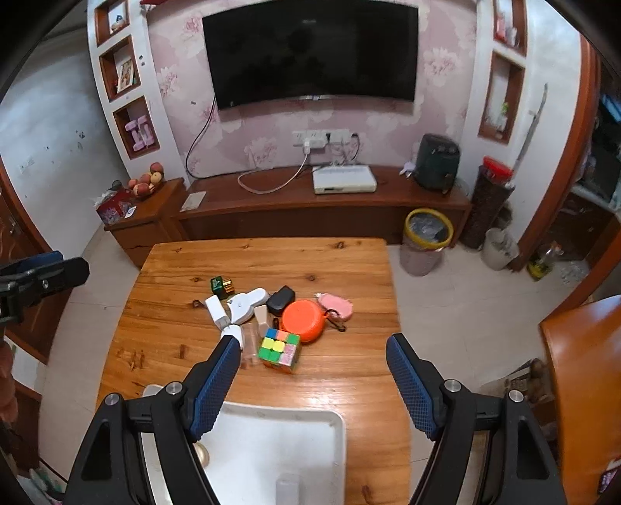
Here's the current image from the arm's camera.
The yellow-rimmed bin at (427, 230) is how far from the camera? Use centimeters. 110.1 cm, roughly.
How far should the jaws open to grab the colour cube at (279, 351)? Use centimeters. About 6.0 cm, judging by the image.
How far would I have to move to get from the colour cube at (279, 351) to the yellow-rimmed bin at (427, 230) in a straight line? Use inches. Estimated: 40.9 in.
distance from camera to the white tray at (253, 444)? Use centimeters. Approximately 29.7 cm.
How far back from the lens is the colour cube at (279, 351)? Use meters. It's 0.345 m away.
